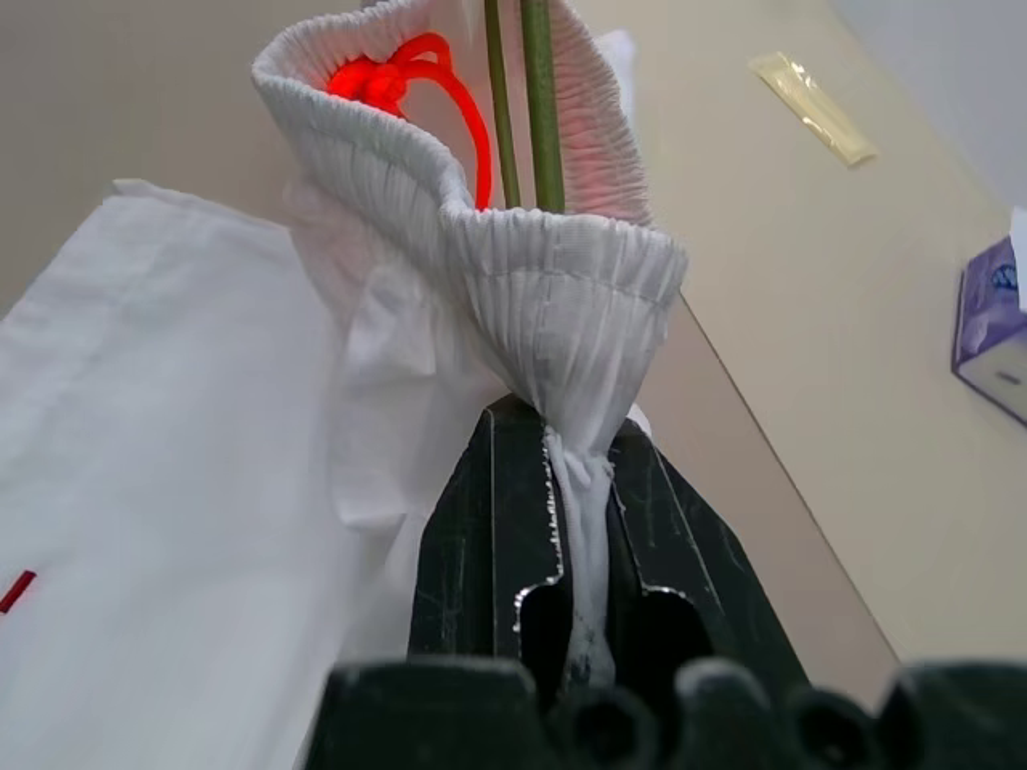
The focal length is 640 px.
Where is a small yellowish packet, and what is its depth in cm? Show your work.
Position in the image: (814, 108)
Opposite edges: (763, 54), (867, 161)
Span in pixels = √((867 - 763)² + (161 - 54)²) = 149 px
Real span ≈ 13.4 cm
Distance from the camera = focal length · real span / span in pixels = 640 · 13.4 / 149 = 57.6 cm
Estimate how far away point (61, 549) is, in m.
0.191
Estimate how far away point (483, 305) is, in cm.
7.6
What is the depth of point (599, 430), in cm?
7.3
